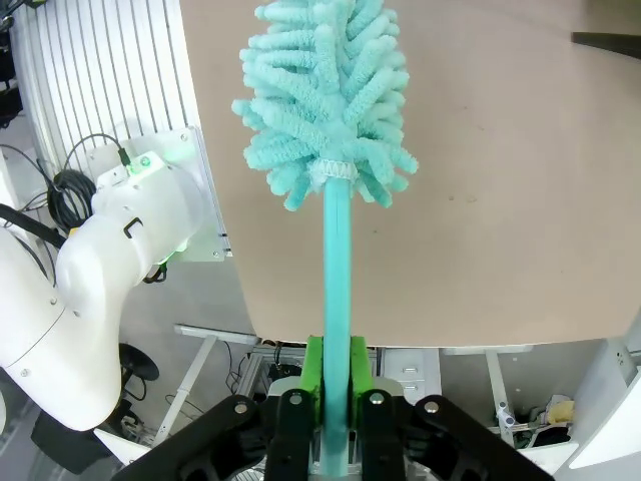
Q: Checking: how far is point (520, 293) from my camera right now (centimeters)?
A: 39.1 cm
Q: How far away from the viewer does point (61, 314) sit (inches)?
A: 12.6 in
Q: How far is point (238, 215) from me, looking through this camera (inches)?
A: 17.3 in
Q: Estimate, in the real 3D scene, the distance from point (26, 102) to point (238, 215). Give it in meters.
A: 0.609 m
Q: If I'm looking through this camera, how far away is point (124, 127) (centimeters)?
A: 56.9 cm
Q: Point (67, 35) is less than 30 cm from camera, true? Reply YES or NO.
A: NO
